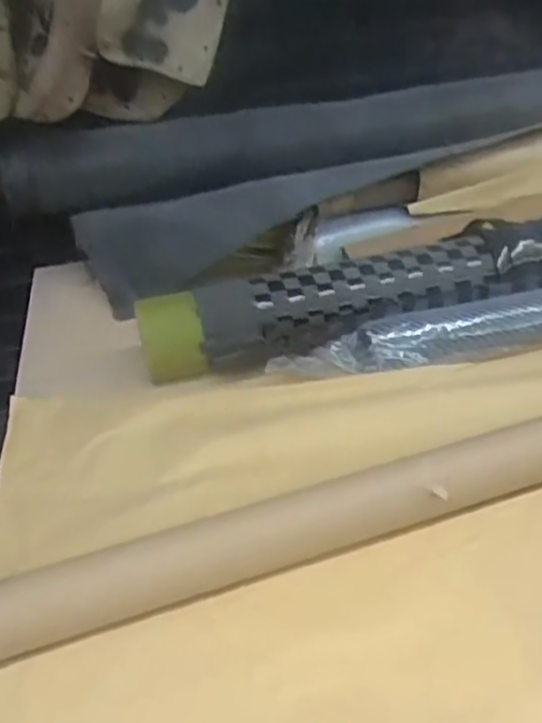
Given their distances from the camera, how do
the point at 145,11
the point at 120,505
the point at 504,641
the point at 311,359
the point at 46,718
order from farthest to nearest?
the point at 145,11, the point at 311,359, the point at 120,505, the point at 504,641, the point at 46,718

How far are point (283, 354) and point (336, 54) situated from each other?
26.04 inches

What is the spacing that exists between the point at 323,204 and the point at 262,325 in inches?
10.87

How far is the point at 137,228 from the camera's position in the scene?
0.998 m

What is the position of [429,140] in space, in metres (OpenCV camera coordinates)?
(0.243, -0.333, 1.088)

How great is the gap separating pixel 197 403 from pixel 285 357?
0.114m

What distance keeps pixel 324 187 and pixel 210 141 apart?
0.578ft

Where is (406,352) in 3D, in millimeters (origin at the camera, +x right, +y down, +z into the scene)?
(153, -9, 776)

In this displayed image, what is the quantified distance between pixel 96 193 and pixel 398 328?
525mm

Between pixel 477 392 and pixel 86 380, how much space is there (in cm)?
43.9

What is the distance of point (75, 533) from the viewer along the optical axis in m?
0.620

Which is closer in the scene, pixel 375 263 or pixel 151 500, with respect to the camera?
pixel 151 500

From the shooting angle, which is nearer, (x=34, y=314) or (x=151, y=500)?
(x=151, y=500)

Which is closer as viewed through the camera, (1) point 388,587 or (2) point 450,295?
(1) point 388,587

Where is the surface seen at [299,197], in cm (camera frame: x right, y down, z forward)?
(4.2, -23.2, 102.1)

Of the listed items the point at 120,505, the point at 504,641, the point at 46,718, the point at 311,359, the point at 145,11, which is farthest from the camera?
the point at 145,11

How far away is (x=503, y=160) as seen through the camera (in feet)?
3.211

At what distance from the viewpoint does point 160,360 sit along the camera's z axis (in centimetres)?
79.2

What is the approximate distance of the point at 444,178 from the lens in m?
0.971

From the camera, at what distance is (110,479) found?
2.164 feet

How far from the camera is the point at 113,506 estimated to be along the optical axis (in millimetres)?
646

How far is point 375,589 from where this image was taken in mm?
541

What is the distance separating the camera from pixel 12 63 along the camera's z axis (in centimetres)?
91.3
